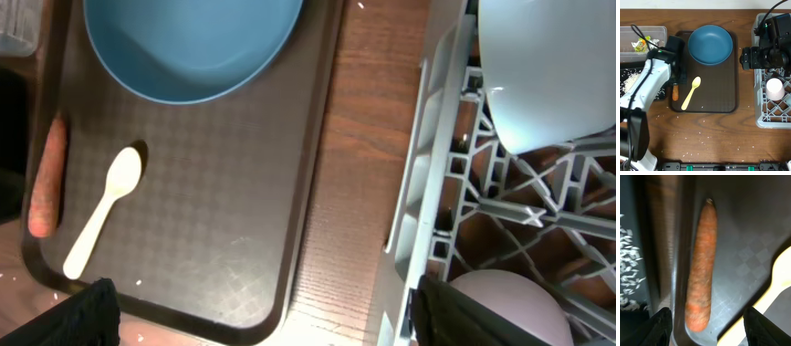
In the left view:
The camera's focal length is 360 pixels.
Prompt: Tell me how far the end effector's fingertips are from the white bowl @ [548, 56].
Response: Estimated at 19 cm.

